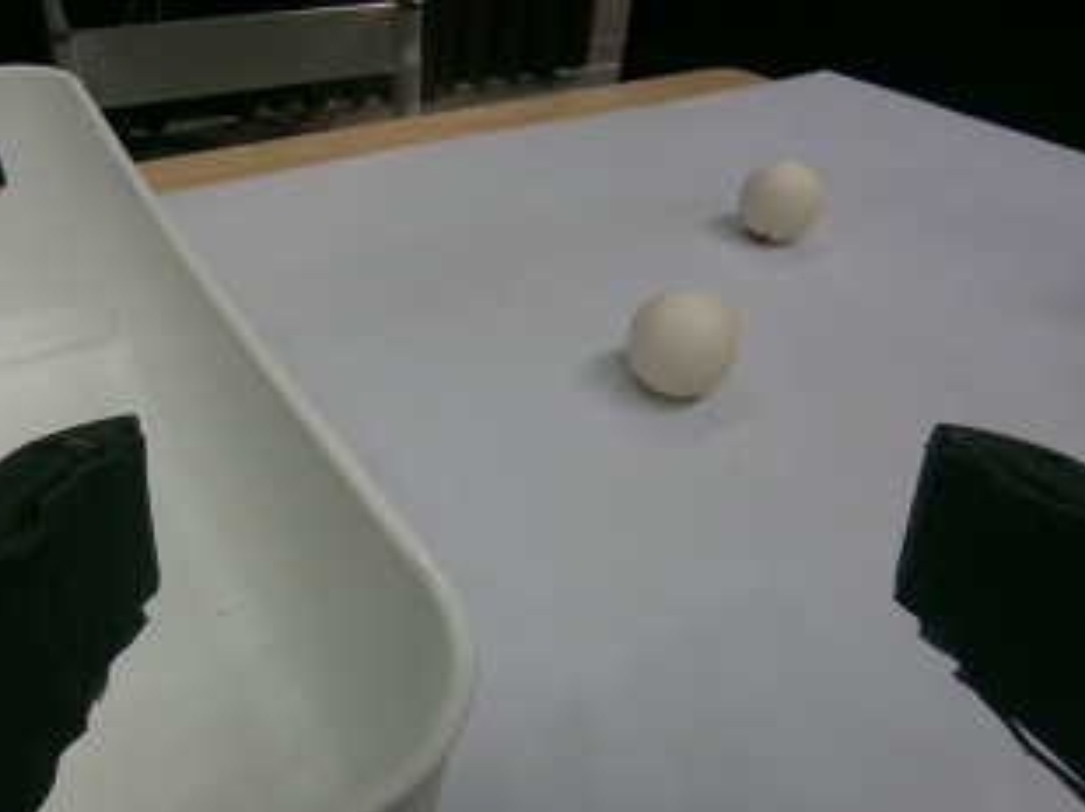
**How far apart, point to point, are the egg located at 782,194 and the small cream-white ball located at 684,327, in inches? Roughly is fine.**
6 inches.

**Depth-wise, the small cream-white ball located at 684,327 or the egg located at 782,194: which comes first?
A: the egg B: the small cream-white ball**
B: the small cream-white ball

